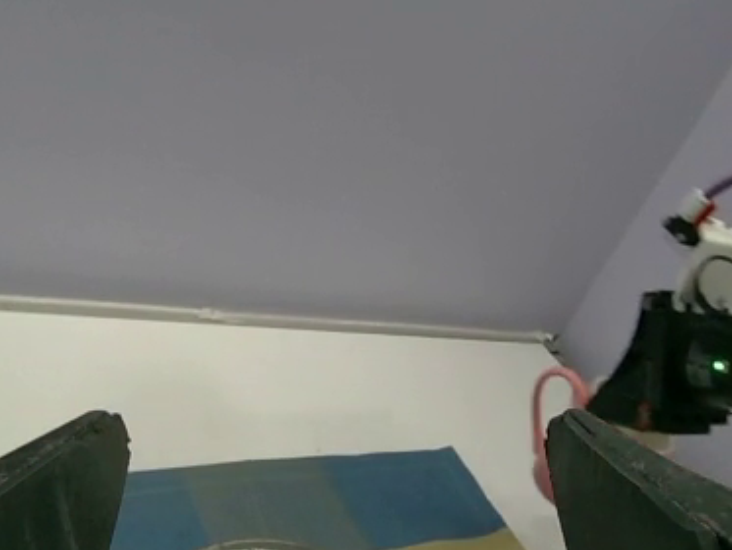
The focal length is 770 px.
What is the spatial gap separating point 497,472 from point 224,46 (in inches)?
19.47

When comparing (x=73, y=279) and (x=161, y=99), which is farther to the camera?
(x=73, y=279)

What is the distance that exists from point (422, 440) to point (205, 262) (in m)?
0.298

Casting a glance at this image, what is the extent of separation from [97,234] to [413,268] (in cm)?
37.8

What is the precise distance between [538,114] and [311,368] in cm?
38.6

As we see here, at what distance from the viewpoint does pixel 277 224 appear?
2.728 feet

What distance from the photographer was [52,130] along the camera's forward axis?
678 mm

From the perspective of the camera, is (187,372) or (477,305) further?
(477,305)

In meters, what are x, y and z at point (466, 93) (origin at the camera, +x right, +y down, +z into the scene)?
(0.106, -0.191, 0.833)

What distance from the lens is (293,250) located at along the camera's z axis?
33.88 inches

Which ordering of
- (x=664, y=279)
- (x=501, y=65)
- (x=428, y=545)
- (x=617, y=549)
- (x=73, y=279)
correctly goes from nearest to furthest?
(x=617, y=549), (x=428, y=545), (x=73, y=279), (x=501, y=65), (x=664, y=279)

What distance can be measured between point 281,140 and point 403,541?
1.314 feet

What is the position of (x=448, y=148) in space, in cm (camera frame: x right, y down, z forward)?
(9.1, -13.9, 86.6)

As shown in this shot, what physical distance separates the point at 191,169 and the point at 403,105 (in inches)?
8.93

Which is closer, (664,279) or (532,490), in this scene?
(532,490)

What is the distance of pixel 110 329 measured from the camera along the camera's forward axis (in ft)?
2.478

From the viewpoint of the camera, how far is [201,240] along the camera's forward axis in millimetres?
803

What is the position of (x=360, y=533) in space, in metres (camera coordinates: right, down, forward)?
(-0.005, 0.221, 0.641)

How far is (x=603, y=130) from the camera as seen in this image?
0.945 metres

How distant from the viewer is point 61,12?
0.626 meters

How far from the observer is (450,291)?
1005mm

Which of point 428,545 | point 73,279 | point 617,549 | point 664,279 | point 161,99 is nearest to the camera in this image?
point 617,549

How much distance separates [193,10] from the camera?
66.8 centimetres
